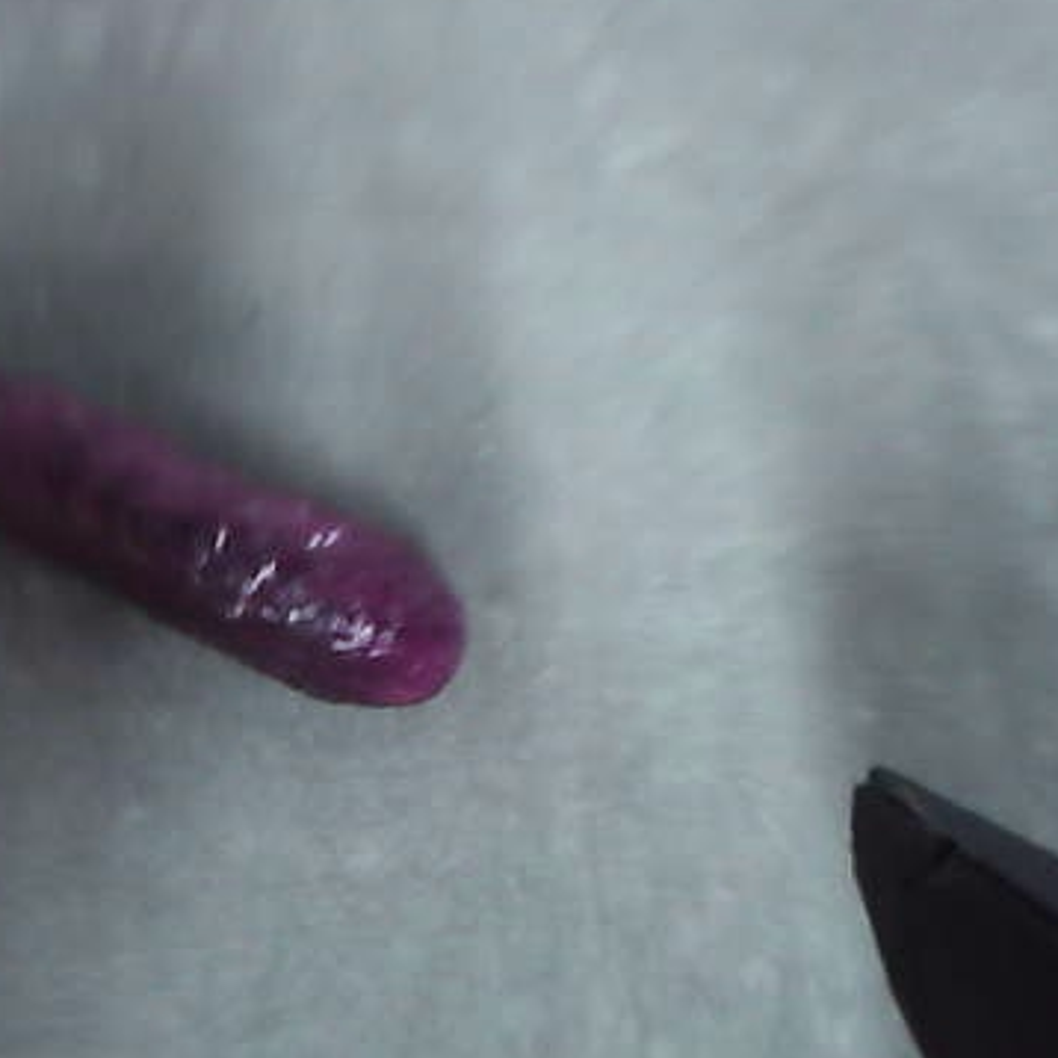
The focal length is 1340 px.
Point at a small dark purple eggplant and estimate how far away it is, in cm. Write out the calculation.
Position in the image: (152, 518)
Edges: (75, 567), (138, 424)
Size in pixels = √((138 - 75)² + (567 - 424)²) = 156 px
True size ≈ 3.8 cm
Depth = focal length × true size / size in pixels = 1340 × 3.8 / 156 = 32.6 cm
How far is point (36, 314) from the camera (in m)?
0.350
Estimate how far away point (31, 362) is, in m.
0.345
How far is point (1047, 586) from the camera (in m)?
0.420
